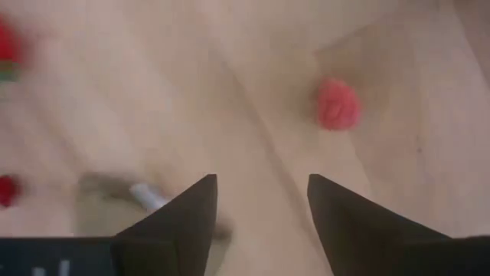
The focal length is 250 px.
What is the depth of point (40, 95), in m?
0.172
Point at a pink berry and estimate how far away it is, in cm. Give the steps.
Location: (338, 103)
Opposite edges: (338, 79), (338, 129)
Span in the image = 129 - 79 = 50 px
True span ≈ 3.0 cm
Depth = focal length × true span / span in the image = 250 × 3.0 / 50 = 15.0 cm
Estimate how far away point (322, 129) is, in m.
0.153
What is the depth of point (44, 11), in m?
0.151
